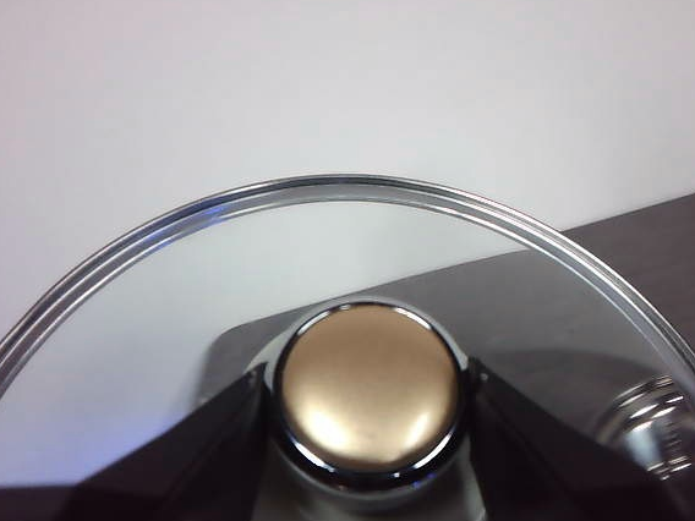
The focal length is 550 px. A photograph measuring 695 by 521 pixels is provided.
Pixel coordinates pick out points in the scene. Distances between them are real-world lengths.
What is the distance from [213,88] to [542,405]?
526mm

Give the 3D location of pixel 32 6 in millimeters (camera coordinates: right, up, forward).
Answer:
(-340, 275, 617)

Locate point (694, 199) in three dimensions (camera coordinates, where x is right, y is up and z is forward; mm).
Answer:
(535, 94, 844)

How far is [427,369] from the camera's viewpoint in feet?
0.376

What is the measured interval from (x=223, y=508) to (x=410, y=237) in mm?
681

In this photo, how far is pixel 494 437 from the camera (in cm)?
10.3

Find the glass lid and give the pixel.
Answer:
[334, 186]

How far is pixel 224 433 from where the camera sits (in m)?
0.096

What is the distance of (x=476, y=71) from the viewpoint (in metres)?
0.705

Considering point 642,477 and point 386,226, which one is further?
point 386,226

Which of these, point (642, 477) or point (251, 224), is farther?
point (251, 224)

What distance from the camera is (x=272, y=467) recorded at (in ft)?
0.418

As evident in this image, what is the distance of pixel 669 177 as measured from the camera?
0.809 metres

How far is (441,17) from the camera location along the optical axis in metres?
0.671

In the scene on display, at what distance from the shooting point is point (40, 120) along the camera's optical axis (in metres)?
0.666

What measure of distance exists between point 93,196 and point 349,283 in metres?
0.349

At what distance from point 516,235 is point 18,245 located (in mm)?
720

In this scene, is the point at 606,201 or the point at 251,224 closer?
the point at 251,224
